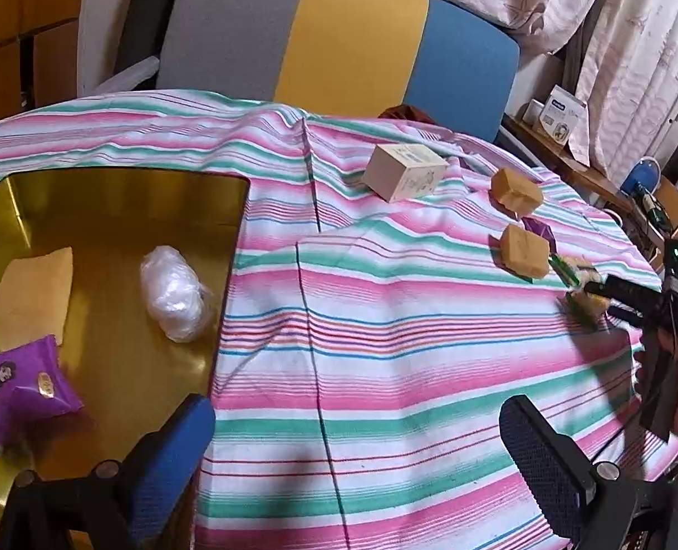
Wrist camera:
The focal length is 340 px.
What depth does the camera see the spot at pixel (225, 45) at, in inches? 30.7 in.
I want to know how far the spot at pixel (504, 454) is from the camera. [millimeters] 190 mm.
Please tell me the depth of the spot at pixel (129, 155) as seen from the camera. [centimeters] 34.1 cm.
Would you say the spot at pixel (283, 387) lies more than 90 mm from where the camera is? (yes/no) Yes.
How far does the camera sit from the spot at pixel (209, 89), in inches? 33.4 in.
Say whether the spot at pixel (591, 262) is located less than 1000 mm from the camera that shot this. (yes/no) Yes.
